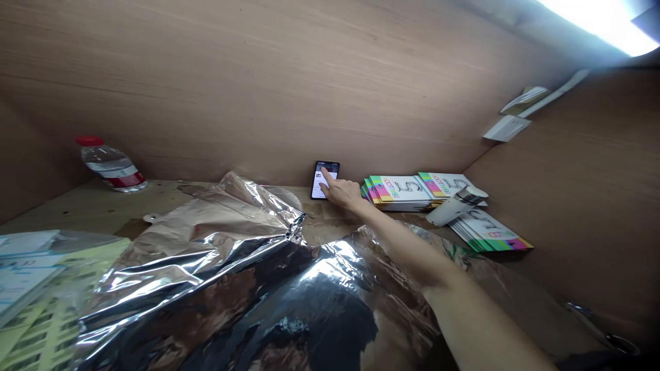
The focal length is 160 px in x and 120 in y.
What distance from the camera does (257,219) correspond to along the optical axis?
1.351ft

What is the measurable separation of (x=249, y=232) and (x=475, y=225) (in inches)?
25.35

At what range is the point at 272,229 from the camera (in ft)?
1.272

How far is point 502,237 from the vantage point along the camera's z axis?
467 mm

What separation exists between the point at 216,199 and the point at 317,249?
1.071 feet

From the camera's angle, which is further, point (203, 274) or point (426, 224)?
point (426, 224)

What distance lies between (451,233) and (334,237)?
1.297ft

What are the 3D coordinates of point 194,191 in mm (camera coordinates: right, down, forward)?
(-390, 26, 455)

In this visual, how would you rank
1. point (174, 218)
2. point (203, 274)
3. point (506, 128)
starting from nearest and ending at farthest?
1. point (203, 274)
2. point (174, 218)
3. point (506, 128)

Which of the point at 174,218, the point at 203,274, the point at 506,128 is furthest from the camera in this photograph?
the point at 506,128

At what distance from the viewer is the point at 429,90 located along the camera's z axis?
1.267ft

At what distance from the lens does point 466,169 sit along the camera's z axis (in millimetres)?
650

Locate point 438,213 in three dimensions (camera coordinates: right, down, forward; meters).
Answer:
(0.349, 0.129, 0.538)

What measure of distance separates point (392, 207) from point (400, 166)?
211 millimetres

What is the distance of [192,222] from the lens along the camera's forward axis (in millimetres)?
366

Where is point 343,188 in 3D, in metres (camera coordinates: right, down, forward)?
(0.026, 0.015, 0.432)

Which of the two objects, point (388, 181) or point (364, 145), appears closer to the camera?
point (364, 145)

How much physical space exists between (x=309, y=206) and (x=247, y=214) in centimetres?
17.1

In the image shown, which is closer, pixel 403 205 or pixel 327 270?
pixel 327 270

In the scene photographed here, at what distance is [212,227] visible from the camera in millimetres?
363

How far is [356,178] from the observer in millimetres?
584

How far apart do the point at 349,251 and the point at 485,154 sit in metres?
0.659

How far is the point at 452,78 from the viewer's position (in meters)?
0.372
